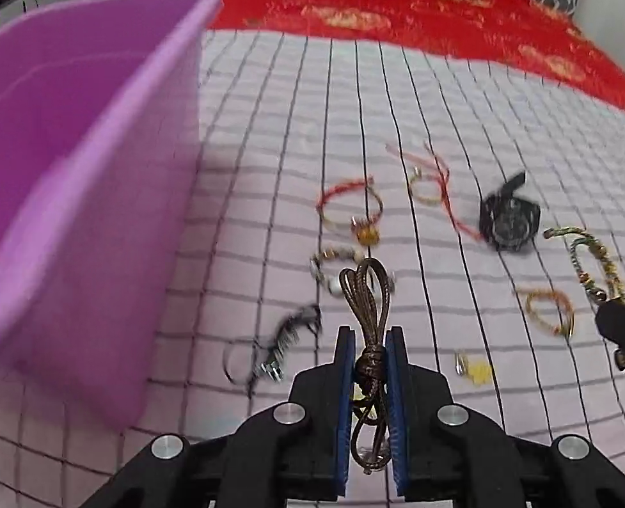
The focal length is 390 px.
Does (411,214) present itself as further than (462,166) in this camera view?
No

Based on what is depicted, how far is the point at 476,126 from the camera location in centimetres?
52.9

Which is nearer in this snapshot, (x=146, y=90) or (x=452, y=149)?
(x=146, y=90)

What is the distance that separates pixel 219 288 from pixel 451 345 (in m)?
0.20

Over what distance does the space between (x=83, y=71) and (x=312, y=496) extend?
0.44 metres

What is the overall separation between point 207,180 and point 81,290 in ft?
0.87

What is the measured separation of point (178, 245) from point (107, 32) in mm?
233

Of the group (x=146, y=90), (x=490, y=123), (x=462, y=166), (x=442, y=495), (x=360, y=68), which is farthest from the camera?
(x=360, y=68)

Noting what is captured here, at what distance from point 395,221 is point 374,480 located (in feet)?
0.81

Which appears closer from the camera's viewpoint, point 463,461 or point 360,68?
point 463,461

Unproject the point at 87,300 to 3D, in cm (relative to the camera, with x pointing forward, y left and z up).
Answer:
(16.1, 10.5, -2.2)

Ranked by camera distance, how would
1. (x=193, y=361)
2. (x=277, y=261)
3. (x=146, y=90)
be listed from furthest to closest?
(x=277, y=261), (x=193, y=361), (x=146, y=90)

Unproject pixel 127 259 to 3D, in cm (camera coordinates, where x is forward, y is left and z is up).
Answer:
(21.3, 10.9, -0.4)

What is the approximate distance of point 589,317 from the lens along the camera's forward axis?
32.3 cm

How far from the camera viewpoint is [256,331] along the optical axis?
11.84 inches

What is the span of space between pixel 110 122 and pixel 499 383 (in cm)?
31.7

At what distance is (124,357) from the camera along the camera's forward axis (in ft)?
0.71

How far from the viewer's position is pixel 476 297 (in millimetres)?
335

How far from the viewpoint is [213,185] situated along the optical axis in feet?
1.30

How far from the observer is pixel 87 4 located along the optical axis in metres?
0.29

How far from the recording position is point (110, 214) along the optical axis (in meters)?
0.17

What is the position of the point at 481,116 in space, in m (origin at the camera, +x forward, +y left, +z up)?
(0.552, -0.263, 0.218)

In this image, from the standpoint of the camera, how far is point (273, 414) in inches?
3.17
